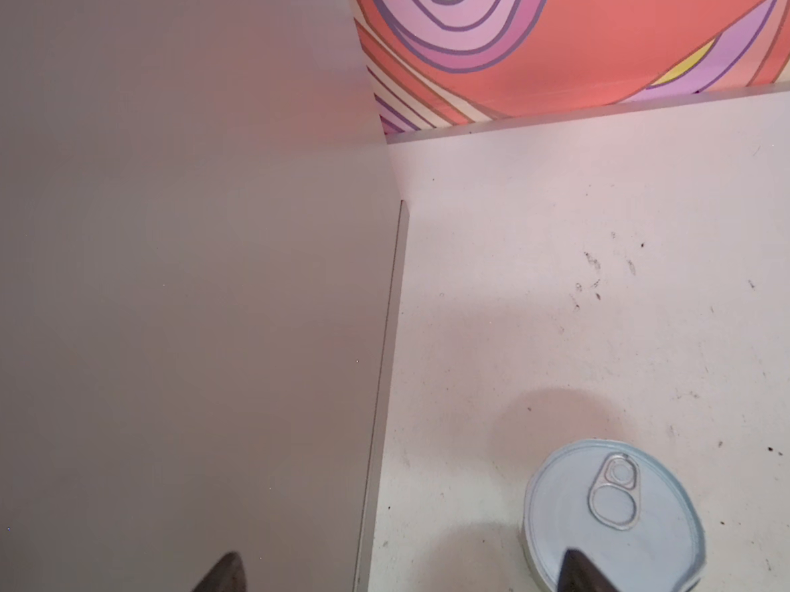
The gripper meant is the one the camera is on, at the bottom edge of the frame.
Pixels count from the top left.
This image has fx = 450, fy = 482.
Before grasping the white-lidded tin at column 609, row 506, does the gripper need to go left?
No.
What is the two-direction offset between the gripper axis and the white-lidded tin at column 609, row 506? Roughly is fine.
10 cm to the right, 8 cm down.
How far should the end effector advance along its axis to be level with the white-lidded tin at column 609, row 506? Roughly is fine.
~9 cm.
